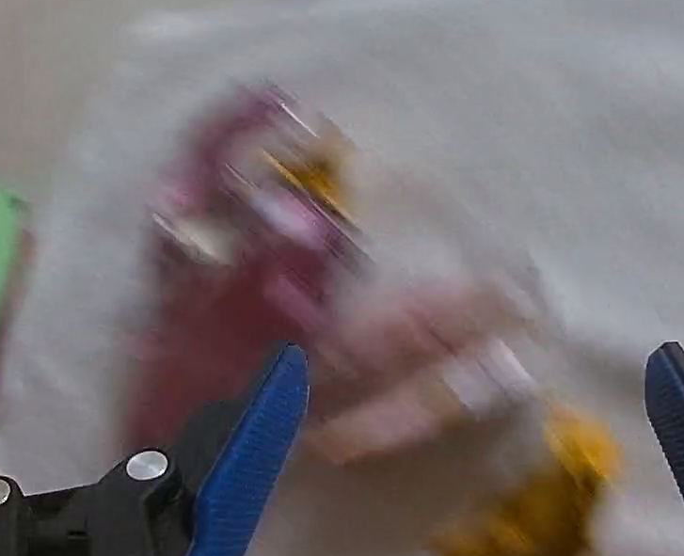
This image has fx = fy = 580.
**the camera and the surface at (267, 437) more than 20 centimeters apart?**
No.

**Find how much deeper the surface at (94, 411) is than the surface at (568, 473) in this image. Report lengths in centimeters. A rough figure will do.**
Approx. 14 centimeters.

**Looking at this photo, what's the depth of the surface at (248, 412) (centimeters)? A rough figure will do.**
Approx. 10 centimeters.

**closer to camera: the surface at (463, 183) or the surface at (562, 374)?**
The surface at (562, 374).

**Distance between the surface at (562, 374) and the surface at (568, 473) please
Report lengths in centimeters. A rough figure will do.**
Approx. 6 centimeters.

